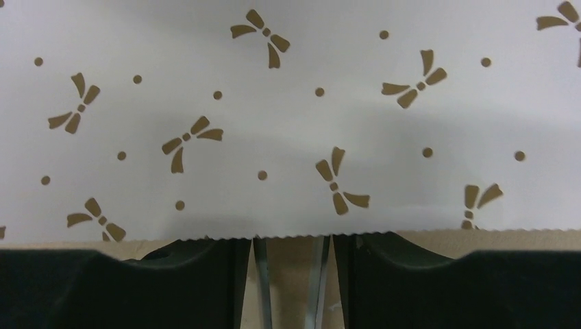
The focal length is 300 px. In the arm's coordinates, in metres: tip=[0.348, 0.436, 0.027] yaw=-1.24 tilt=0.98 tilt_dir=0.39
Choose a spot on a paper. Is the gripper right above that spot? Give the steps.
Paper: at (218, 118)
Where the gripper would land: (293, 199)
Error right in the picture ≈ -0.021 m
Error up in the picture ≈ 0.031 m
Picture right, in the arm's axes = (cos(yaw), sin(yaw)) = (cos(-1.24), sin(-1.24)) = (0.325, -0.946)
Picture up, in the arm's axes = (-sin(yaw), cos(yaw)) = (0.946, 0.325)
Move = error right × picture right + error up × picture up = -0.021 × (0.325, -0.946) + 0.031 × (0.946, 0.325) = (0.023, 0.030) m
Target = tip + move = (0.348, 0.436) + (0.023, 0.030) = (0.371, 0.466) m
Length of the move = √(0.023² + 0.030²) = 0.038 m
Lined up (within 0.02 m)? 0.038 ≥ 0.02, so no
